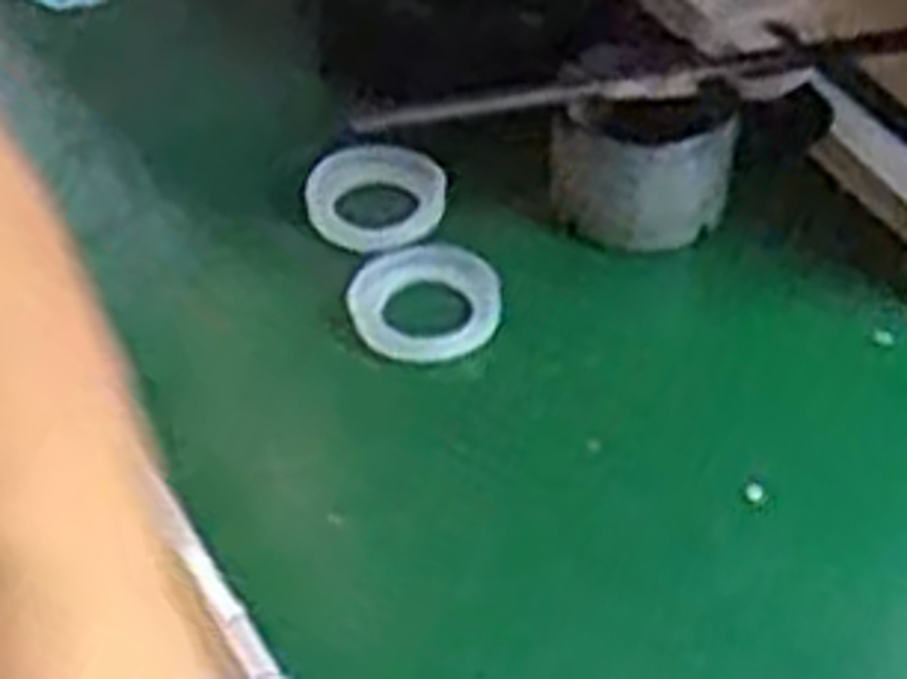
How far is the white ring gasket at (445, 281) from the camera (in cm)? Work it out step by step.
Edges: (344, 301), (502, 301)
True size ≈ 6.3 cm
Size in the image = 502 - 344 = 158 px
Focal length ≈ 1930 px
Depth = focal length * true size / size in the image = 1930 * 6.3 / 158 = 77.0 cm
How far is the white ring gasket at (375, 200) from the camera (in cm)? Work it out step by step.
Edges: (302, 196), (448, 196)
True size ≈ 6.1 cm
Size in the image = 448 - 302 = 146 px
Depth = focal length * true size / size in the image = 1930 * 6.1 / 146 = 80.6 cm
